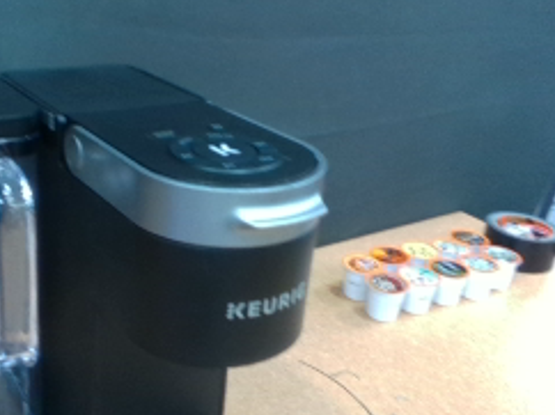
Can you estimate how wide the cup at (386, 287) actually is in cm? Just the number.
4.1
Give me the depth of the cup at (386, 287). In cm, please. Just the number.
81.5
